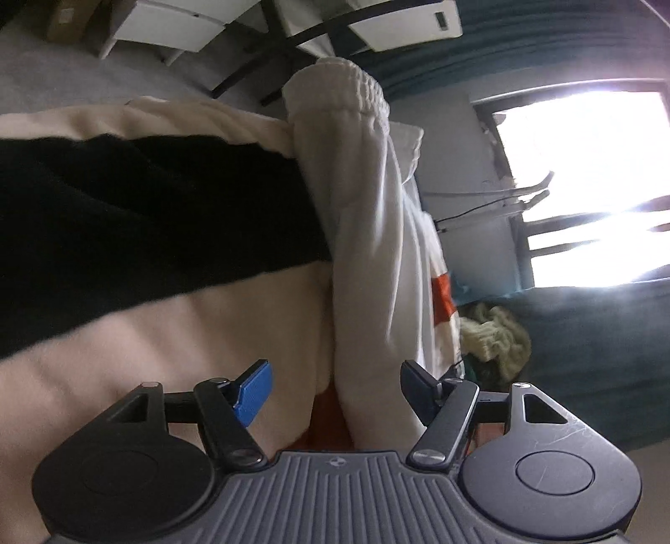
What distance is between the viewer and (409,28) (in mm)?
820

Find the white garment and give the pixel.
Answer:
[369, 260]

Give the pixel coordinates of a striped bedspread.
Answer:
[168, 335]

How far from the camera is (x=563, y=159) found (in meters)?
1.35

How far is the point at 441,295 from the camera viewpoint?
1.730 ft

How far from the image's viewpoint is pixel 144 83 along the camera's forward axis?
0.73m

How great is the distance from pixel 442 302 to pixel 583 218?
1576 mm

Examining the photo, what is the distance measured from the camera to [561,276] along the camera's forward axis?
1.53 m

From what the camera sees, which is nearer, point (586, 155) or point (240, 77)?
point (240, 77)

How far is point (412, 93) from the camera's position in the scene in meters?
1.41

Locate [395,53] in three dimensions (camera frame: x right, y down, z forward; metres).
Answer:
(0.286, -1.264, 1.278)

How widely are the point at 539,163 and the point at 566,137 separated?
26.2 centimetres

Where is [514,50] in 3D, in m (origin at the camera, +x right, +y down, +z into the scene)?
(0.899, -1.262, 1.063)

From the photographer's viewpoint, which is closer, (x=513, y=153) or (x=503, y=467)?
(x=503, y=467)

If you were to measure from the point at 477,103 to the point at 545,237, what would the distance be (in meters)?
0.86

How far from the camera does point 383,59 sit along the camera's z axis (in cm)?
131.4

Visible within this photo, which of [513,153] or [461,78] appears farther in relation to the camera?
[513,153]

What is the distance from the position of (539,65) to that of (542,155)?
54.9 centimetres

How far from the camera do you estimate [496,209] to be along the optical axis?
143.6 cm
